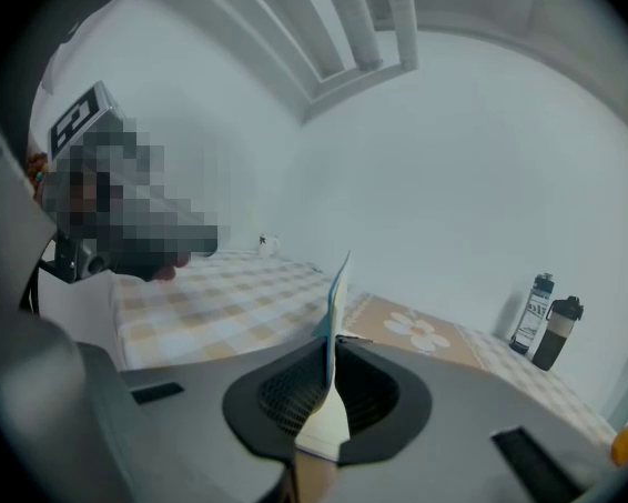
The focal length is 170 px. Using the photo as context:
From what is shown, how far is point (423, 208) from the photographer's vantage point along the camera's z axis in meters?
0.501

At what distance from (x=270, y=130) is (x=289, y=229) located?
457mm

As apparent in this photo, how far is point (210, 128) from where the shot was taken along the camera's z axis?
0.446m

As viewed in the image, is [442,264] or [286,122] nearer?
[442,264]

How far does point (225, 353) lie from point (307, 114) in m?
1.035

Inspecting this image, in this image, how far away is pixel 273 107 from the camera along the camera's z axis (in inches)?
23.87

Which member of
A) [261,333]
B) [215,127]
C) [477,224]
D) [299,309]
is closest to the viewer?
[261,333]

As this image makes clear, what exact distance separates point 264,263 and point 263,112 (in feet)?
2.063

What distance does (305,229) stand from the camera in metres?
0.724

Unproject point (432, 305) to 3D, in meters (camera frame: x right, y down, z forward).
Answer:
(0.401, 0.187, 0.475)

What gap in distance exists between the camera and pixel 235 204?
632mm

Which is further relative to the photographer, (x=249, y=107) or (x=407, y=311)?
(x=249, y=107)

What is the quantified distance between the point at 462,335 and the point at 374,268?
0.361 meters

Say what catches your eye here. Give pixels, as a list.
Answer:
- cover (337, 299)

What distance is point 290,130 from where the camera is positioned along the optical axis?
2.401 feet

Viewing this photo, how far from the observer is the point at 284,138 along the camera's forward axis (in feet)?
2.371

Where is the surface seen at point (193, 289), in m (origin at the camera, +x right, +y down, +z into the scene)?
(-0.233, 0.071, 0.286)

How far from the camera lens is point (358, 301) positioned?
473 millimetres
